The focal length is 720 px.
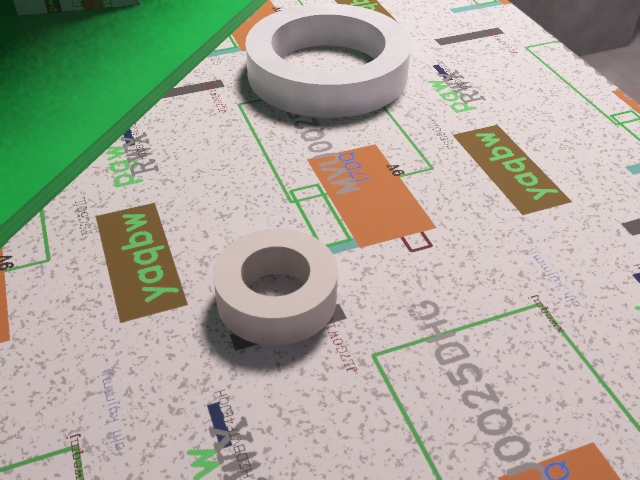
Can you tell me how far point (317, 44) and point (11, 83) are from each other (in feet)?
0.684

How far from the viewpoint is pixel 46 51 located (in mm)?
491

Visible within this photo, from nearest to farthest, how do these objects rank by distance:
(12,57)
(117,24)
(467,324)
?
(467,324), (12,57), (117,24)

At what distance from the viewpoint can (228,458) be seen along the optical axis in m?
0.283

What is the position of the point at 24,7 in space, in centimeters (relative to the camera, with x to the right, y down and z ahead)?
(-21.5, -16.9, 52.4)

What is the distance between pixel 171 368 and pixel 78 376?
4.0 centimetres

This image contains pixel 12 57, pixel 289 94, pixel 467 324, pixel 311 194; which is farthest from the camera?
pixel 12 57

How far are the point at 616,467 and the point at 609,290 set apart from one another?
3.80 inches

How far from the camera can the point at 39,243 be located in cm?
37.0

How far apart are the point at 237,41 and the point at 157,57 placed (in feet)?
0.220

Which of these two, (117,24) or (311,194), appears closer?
(311,194)

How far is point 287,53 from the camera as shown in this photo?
0.512 meters

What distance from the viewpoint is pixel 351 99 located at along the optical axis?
1.467ft

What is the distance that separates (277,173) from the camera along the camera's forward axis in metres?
0.413

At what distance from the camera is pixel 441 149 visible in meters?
0.431

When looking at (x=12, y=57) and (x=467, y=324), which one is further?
(x=12, y=57)

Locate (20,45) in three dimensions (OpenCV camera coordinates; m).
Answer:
(-0.206, -0.134, 0.497)

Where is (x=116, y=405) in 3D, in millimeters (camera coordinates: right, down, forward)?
(-85, 69, 300)

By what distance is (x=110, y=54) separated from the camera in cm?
48.8

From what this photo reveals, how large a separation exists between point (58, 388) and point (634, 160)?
337 millimetres

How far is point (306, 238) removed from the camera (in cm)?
34.6

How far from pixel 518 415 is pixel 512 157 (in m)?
0.179

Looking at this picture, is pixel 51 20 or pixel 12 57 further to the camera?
pixel 51 20
